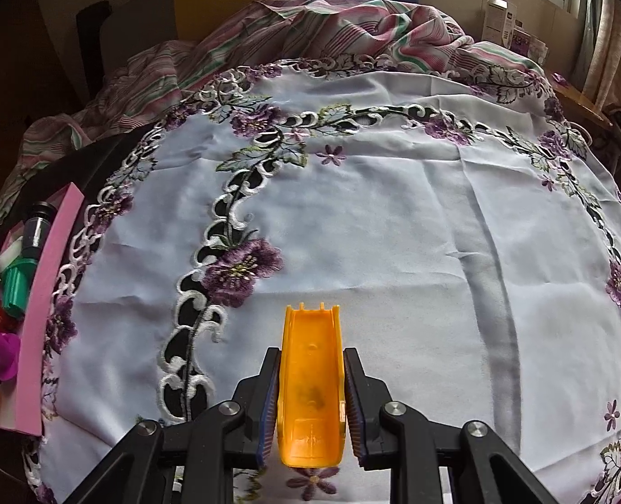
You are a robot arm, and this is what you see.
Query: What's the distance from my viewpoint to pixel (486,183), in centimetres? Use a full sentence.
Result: In this image, the depth of pixel (486,183) is roughly 23.4 cm.
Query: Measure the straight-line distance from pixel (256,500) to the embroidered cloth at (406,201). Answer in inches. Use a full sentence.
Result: The 3D distance between pixel (256,500) and the embroidered cloth at (406,201) comes to 9.6 in.
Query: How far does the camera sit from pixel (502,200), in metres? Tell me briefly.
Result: The distance from the camera to pixel (502,200) is 0.222 m.
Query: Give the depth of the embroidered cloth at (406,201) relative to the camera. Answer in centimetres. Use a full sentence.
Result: The embroidered cloth at (406,201) lies at roughly 22.5 cm from the camera.
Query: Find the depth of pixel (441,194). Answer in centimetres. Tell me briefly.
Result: Pixel (441,194) sits 22.8 cm from the camera.
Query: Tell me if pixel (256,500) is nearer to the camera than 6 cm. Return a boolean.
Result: False
